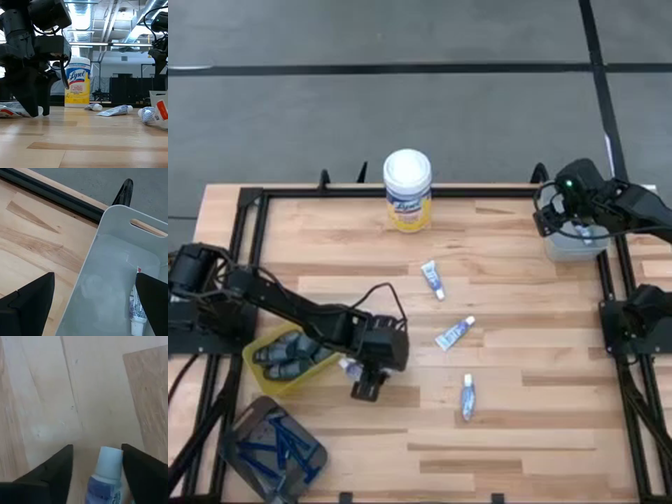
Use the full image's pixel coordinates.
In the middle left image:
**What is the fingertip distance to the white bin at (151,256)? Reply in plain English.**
193 millimeters.

